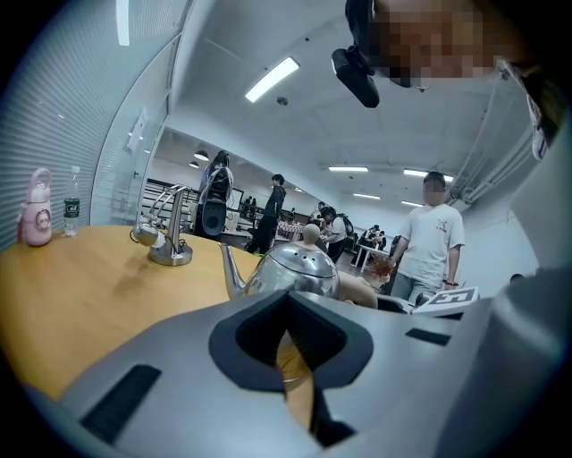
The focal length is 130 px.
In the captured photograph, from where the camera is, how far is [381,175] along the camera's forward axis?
4.379 metres

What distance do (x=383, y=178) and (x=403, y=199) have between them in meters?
1.534

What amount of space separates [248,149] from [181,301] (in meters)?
4.036

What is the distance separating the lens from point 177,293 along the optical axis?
26.0cm

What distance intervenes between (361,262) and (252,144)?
499.1 cm

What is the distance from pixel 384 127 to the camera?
2474 mm

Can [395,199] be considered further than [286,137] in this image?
Yes

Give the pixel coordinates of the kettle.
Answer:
[290,267]

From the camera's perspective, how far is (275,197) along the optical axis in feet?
7.973

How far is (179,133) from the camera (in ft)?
7.318

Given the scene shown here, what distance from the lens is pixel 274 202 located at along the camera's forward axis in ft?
7.955

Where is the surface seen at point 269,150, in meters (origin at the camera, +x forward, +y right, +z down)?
(3.912, -0.526, -2.386)

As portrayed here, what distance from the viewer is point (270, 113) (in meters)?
3.171

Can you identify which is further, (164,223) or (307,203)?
(307,203)

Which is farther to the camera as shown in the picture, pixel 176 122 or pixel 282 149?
pixel 282 149

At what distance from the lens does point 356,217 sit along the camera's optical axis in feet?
17.986

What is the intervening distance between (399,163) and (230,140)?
5.191 m

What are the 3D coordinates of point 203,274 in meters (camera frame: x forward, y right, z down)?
(0.388, -0.271, 0.157)
